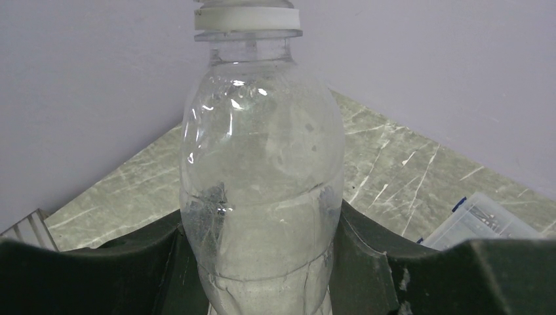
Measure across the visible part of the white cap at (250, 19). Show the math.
Actual size ≈ 2.9 cm
Opposite edges: (195, 19), (299, 19)
Size in pixels = 299 - 195 = 104 px
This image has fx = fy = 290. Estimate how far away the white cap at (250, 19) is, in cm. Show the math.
Distance from the camera = focal length * actual size / size in pixels = 290 * 2.9 / 104 = 8.1 cm
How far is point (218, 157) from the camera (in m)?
0.077
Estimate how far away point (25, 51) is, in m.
0.478
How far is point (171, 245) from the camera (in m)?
0.080
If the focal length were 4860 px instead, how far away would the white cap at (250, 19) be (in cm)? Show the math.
Distance from the camera = focal length * actual size / size in pixels = 4860 * 2.9 / 104 = 135.5 cm
